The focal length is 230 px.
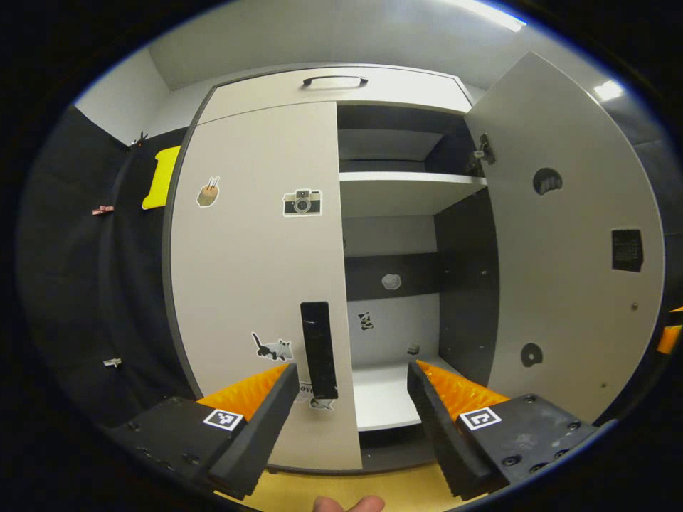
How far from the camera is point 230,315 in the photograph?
0.882ft

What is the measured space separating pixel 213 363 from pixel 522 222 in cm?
48.6

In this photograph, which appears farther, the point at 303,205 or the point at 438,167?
the point at 438,167

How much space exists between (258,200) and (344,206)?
0.735 ft

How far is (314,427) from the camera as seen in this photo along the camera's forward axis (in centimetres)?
26.5

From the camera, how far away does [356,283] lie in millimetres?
590

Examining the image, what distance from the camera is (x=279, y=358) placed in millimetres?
268

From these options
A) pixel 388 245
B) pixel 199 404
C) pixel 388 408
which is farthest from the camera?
pixel 388 245

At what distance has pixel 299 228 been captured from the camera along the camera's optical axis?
0.278 m

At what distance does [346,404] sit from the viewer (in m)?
0.267

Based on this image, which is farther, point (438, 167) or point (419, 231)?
point (419, 231)

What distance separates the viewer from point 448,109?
11.92 inches

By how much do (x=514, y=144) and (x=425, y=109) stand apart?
0.192 metres

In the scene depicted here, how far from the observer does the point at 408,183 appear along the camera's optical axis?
1.115ft

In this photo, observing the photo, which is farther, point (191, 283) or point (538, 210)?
point (191, 283)

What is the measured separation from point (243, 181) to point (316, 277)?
0.182 m

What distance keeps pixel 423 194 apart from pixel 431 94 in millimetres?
238

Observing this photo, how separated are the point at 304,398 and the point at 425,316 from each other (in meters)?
0.428

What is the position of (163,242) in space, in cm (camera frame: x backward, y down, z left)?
(-26.6, -2.5, 27.0)

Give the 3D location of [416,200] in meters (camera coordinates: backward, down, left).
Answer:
(-0.437, -0.129, -0.153)

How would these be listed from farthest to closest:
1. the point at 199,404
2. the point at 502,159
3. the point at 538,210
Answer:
1. the point at 502,159
2. the point at 538,210
3. the point at 199,404

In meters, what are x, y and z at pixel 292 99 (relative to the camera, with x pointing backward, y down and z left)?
(-0.300, -0.307, 0.090)

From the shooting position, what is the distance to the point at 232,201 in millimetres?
279
